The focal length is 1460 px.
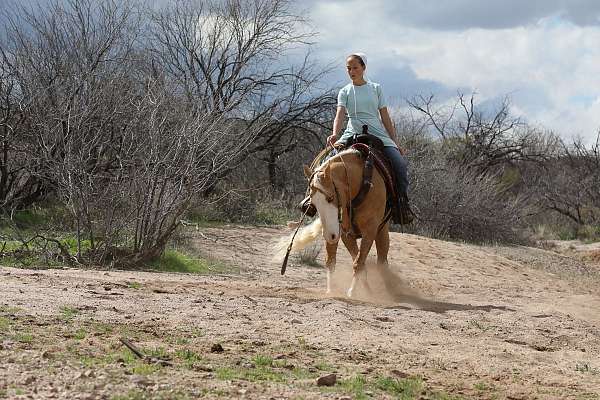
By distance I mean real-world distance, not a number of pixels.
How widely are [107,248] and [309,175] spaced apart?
16.5 feet

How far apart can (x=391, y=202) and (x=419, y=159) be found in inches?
1064

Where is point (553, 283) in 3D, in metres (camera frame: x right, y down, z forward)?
(4.32, 1.42, 24.91)

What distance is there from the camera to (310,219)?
29270 mm

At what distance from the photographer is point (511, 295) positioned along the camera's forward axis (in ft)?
63.1

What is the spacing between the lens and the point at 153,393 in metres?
7.80

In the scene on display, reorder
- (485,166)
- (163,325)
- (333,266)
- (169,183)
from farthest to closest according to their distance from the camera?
(485,166) → (169,183) → (333,266) → (163,325)

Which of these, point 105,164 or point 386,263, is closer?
point 386,263

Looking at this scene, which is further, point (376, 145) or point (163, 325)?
point (376, 145)

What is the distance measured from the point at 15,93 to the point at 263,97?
13.4 meters

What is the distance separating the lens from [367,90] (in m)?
16.7

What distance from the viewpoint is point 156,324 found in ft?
38.1

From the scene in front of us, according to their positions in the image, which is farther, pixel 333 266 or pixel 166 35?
pixel 166 35

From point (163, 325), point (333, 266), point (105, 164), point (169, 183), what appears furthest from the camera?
point (105, 164)

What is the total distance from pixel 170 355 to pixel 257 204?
28.5 meters

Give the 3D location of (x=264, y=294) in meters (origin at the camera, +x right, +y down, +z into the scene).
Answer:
(-0.37, 1.00, 15.39)

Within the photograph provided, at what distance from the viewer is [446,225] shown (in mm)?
40731

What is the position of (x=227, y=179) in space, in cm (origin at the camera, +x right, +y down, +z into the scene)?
(-202, -57, 4078)

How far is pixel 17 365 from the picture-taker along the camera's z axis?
8.47 meters

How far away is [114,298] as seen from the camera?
13.4 metres

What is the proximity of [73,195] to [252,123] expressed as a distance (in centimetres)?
1820

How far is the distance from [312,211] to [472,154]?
45.6 meters

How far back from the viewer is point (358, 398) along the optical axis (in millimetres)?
8506
